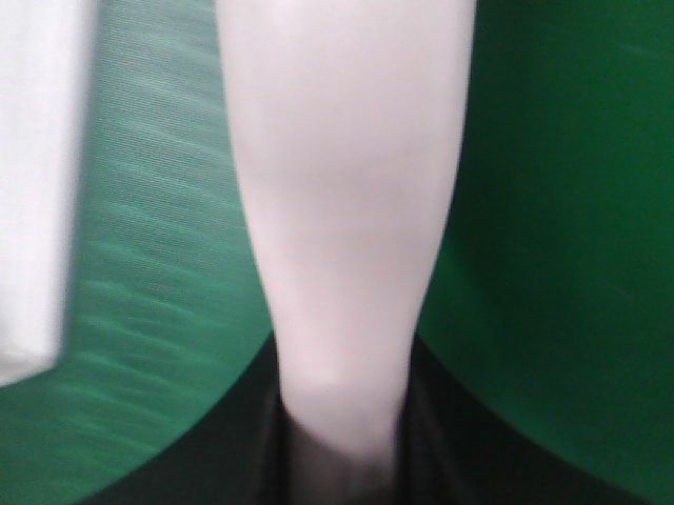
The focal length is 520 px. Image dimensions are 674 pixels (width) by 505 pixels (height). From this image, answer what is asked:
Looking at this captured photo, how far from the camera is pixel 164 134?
0.244 metres

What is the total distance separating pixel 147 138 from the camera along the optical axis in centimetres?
24.5

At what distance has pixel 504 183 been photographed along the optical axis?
0.766 feet

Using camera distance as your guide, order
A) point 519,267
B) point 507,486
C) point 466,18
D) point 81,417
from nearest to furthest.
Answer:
point 507,486 → point 466,18 → point 519,267 → point 81,417

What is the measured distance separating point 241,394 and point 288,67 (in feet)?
0.175

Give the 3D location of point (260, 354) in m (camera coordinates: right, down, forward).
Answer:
(-0.015, 0.023, 0.103)

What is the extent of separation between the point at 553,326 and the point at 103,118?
230mm

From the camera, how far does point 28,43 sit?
239 mm

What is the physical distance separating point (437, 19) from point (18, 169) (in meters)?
0.238

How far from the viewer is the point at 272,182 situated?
0.088 m

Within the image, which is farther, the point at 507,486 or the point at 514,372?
the point at 514,372

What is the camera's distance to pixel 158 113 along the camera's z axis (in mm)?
243

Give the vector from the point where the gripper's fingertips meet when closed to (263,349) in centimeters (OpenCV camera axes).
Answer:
(-1.5, -0.7, -1.5)

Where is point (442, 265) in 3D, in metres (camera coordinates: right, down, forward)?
(0.048, 0.014, 0.243)

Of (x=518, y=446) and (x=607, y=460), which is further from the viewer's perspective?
(x=607, y=460)

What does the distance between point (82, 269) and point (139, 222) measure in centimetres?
3.8

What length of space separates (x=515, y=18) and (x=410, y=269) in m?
0.172

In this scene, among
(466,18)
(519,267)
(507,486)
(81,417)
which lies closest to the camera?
(507,486)

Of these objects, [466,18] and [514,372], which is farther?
[514,372]

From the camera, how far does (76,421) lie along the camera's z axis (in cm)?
27.4

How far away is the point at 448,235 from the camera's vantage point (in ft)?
0.726

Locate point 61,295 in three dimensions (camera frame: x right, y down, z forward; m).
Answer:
(-0.137, 0.029, 0.259)

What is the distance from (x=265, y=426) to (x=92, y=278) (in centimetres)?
20.9

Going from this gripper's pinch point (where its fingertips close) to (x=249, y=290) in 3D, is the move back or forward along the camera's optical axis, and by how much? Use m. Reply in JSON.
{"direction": "forward", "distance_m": 0.134}

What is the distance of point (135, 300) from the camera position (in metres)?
0.259

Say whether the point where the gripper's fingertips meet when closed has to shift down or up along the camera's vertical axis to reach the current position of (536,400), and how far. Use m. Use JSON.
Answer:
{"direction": "down", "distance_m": 0.048}

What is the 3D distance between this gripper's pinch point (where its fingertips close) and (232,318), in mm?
147
